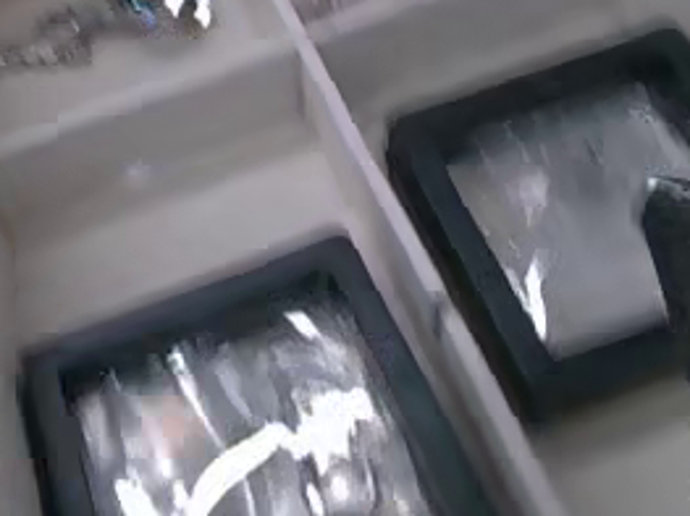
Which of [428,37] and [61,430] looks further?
[428,37]

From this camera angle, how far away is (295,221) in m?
0.23

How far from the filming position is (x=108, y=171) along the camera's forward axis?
9.05 inches

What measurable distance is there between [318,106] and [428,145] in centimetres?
2.6

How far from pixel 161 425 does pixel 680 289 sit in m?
0.12

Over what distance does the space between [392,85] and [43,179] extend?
3.28 inches

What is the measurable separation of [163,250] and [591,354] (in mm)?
90

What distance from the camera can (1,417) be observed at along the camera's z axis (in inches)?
6.67

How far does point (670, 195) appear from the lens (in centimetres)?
10.6

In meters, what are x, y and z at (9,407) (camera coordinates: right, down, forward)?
(-0.059, 0.026, 0.180)

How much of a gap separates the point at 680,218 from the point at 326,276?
111 millimetres

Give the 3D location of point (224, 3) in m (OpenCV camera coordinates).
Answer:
(-0.032, -0.066, 0.262)

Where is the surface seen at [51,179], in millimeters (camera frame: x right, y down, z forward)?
(-66, -17, 224)

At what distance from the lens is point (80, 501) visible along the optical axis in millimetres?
183

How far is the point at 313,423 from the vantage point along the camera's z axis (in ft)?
0.66

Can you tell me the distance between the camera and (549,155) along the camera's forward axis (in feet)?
0.75

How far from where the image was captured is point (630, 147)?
227 millimetres

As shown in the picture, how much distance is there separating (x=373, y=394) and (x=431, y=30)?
88mm

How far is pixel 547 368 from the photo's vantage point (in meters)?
0.19
